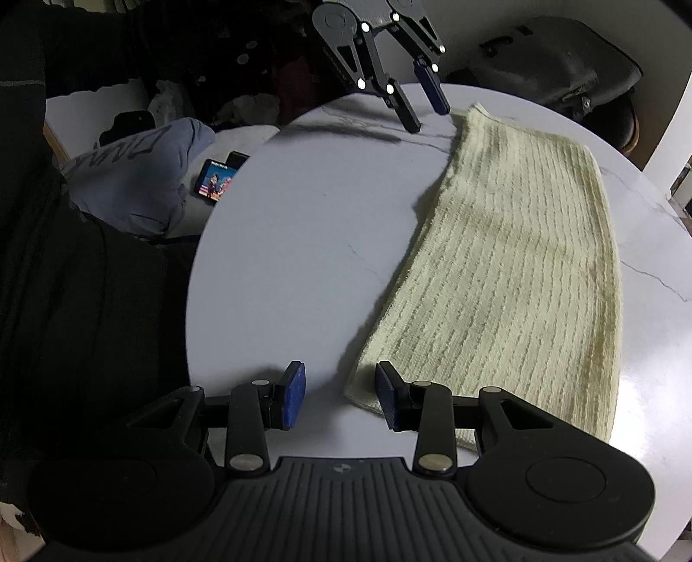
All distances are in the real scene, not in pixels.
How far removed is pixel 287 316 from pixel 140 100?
2.146 m

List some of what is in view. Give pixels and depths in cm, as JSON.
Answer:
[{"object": "dark chair", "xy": [562, 61], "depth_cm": 45.2}, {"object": "grey-blue garment", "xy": [130, 182], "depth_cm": 53.8}, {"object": "phone", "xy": [216, 182], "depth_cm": 59.0}]

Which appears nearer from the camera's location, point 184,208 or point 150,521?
point 150,521

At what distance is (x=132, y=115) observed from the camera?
1131mm

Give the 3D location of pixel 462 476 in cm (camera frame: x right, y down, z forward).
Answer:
(2.4, 3.7, 5.5)

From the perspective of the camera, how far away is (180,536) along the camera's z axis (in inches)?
1.37

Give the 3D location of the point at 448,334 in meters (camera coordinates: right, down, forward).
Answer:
(0.066, 0.024, 0.190)

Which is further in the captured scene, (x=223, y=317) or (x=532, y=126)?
(x=532, y=126)

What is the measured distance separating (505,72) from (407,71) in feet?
0.965

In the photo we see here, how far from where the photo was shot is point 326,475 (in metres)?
0.054

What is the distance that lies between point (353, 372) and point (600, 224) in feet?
0.893

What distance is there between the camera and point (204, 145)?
2.239 ft

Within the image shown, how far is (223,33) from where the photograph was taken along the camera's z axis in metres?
1.265

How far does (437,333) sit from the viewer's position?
0.191 metres

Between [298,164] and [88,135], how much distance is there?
1583 millimetres

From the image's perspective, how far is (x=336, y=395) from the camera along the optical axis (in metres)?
0.176

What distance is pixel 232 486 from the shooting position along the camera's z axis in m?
0.050
